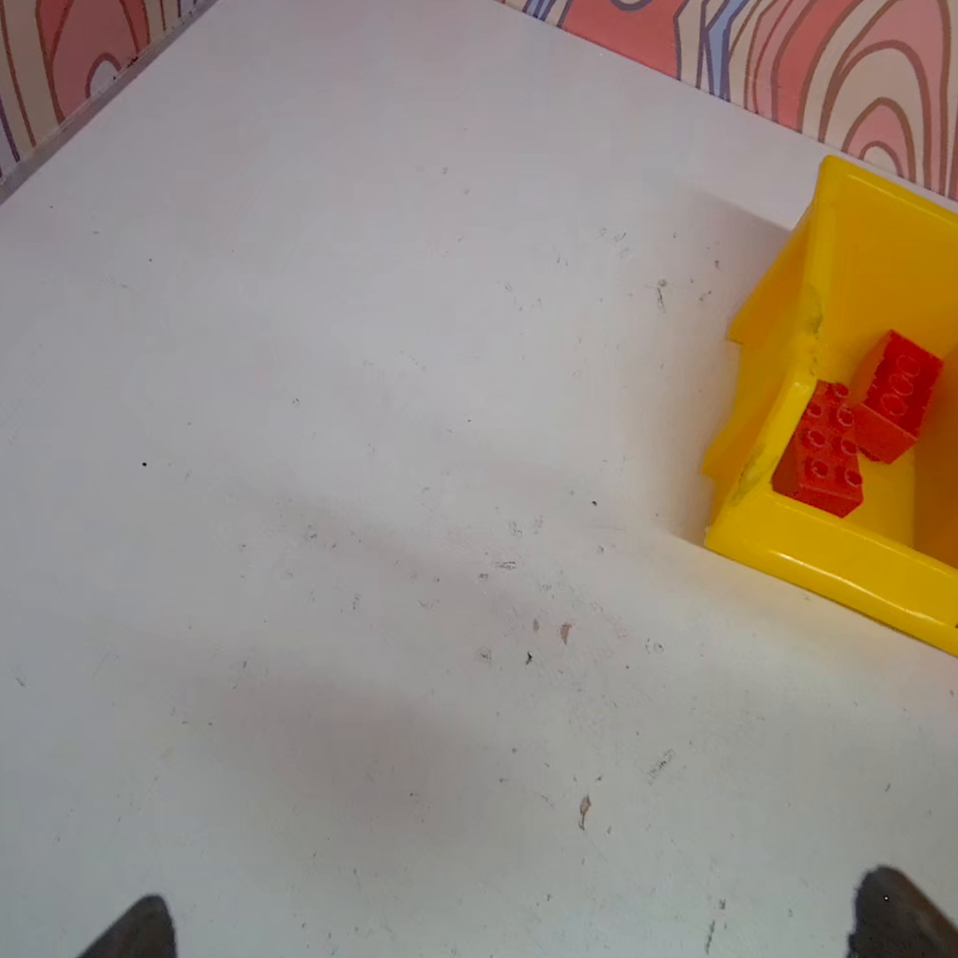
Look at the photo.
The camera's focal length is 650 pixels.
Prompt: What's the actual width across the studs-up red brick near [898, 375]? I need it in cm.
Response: 3.8

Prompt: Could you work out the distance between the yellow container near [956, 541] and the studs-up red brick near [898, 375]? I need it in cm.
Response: 9.3

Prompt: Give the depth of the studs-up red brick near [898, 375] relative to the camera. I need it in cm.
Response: 32.9

